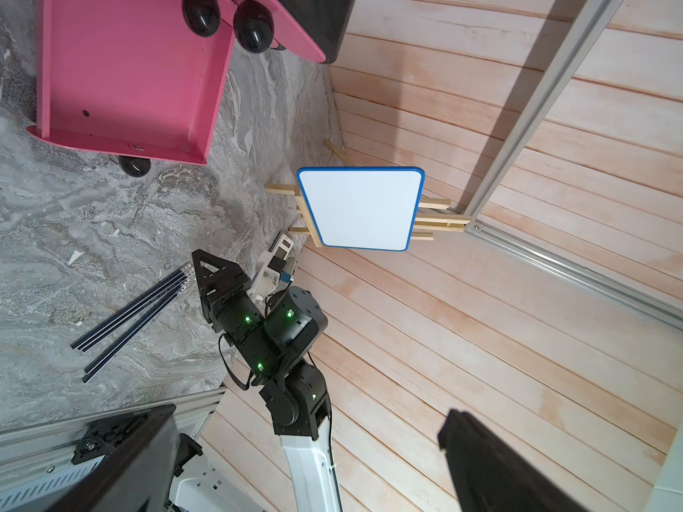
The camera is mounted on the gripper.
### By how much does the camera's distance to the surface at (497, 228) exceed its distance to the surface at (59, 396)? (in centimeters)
Depth-wise, the surface at (497, 228) exceeds the surface at (59, 396) by 44.5 centimeters.

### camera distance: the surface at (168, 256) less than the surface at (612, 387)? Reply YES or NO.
YES

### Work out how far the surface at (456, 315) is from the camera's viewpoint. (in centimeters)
Seen from the camera, the surface at (456, 315) lies at a depth of 78.7 centimeters.

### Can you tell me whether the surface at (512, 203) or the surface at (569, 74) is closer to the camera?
In the comparison between the surface at (512, 203) and the surface at (569, 74), the closer to the camera is the surface at (569, 74).

